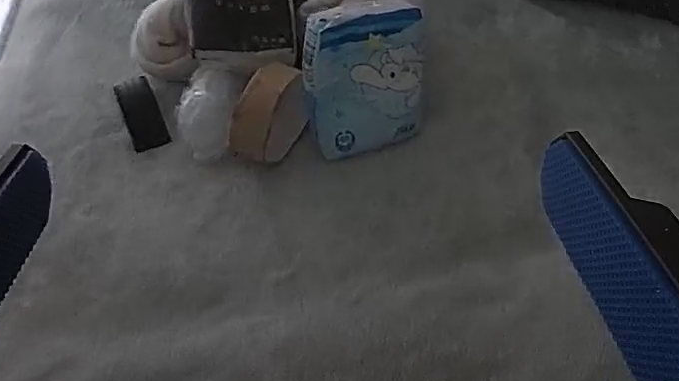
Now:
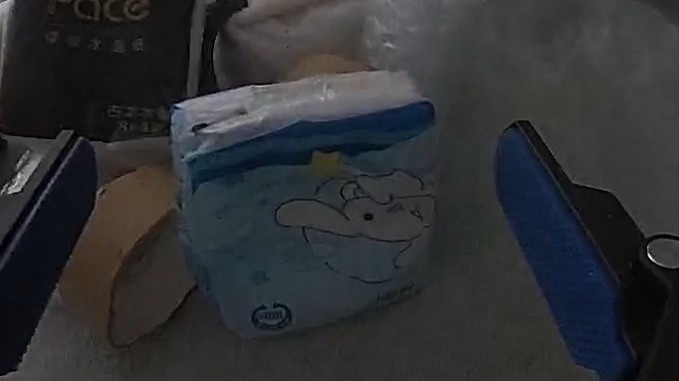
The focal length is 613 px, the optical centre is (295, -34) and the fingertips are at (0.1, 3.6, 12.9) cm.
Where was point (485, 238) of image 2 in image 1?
[452, 105]
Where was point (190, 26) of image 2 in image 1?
[288, 1]
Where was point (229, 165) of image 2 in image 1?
[334, 39]
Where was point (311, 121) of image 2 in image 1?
[369, 15]
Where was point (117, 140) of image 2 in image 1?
[261, 50]
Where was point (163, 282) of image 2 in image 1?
[290, 123]
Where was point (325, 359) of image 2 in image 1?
[374, 164]
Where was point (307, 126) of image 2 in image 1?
[367, 18]
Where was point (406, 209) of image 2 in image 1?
[410, 69]
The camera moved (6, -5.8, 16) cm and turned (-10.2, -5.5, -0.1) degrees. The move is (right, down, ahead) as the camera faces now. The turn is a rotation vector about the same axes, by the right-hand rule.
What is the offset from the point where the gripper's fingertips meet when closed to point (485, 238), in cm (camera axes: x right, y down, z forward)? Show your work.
Match in image 1: (452, 105)
Lens distortion: large, but it has little effect on this depth
Corrected for the turn = (452, 105) rotated by (10.2, 5.5, 0.1) degrees = (512, -4)
Shift in y = -4 - 238 = -242 px
Pixels from centre = -4 - (-34) = 30 px
Depth = (focal length · move down - pixels from centre · move ahead) / shift = (613 · (-5.8) - 30 · 16) / (-242) = (-3555.4 - 480) / (-242) = -4035.4 / (-242) = 16.7 cm
Right of the camera ≈ 5.8 cm
Down from the camera ≈ 8.3 cm
From the fingertips = (right, down, depth) - fingertips = (5.8, 8.3, 16.7) - (0.1, 3.6, 12.9) = (5.7, 4.7, 3.8) cm
Between the fingers? no
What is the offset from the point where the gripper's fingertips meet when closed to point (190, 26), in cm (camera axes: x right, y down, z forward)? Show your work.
Match in image 1: (288, 1)
Lens distortion: small
Corrected for the turn = (288, 1) rotated by (10.2, 5.5, 0.1) degrees = (347, -109)
Shift in x = 347 - 190 = 157 px
Pixels from centre = 347 - 295 = 52 px
Depth = (focal length · move right - pixels from centre · move ahead) / shift = (613 · 6 - 52 · 16) / 157 = (3678 - 832) / 157 = 2846 / 157 = 18.1 cm
Right of the camera = (x - centre x) · depth / focal length = (190 - 295) · 18.1 / 613 = -3.1 cm
Down from the camera = (y - centre y) · depth / focal length = (26 - (-34)) · 18.1 / 613 = 1.8 cm
From the fingertips = (right, down, depth) - fingertips = (-3.1, 1.8, 18.1) - (0.1, 3.6, 12.9) = (-3.2, -1.8, 5.2) cm
Between the fingers? no
